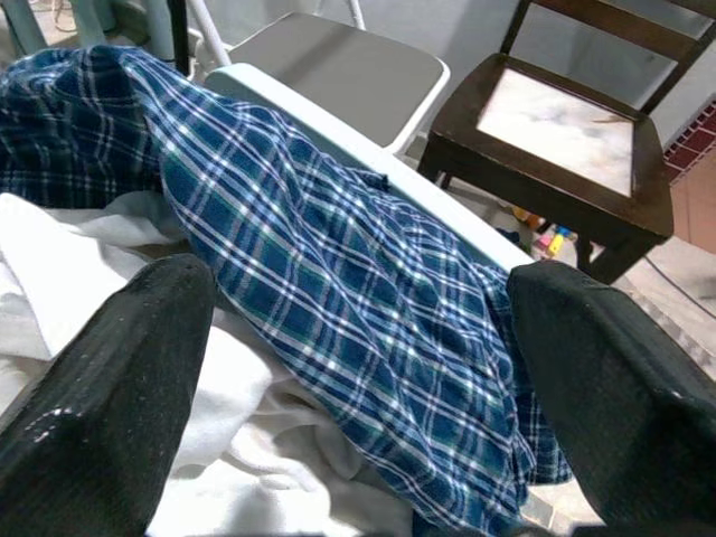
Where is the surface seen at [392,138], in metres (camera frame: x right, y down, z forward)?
(0.057, -0.201, 0.732)

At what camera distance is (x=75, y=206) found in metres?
0.209

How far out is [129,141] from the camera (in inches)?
7.71

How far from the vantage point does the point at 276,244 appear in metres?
0.165

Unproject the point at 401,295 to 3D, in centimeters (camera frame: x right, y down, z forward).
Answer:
(1.8, 1.3, 18.7)

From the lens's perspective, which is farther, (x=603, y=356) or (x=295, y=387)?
(x=295, y=387)

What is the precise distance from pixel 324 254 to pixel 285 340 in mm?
41

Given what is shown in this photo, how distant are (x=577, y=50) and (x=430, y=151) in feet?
1.762

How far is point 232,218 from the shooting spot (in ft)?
0.521

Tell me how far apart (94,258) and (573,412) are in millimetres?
158

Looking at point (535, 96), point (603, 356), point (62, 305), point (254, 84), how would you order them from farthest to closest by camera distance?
1. point (535, 96)
2. point (254, 84)
3. point (62, 305)
4. point (603, 356)

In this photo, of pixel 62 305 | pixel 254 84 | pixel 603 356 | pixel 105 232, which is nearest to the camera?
pixel 603 356

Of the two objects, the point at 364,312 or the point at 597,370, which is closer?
the point at 597,370

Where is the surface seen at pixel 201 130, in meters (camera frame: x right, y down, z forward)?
(-0.055, -0.048, 0.163)

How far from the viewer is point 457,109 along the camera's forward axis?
0.794 meters

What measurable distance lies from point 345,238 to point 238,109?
2.64 inches

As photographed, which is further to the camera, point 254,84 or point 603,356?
point 254,84

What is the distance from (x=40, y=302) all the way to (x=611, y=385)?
5.49 inches

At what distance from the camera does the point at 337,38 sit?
2.921 feet

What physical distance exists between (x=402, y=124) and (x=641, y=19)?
0.535 m

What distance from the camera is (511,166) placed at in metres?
0.730

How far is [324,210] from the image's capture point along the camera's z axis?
18.7 cm

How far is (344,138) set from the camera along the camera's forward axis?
1.107 feet
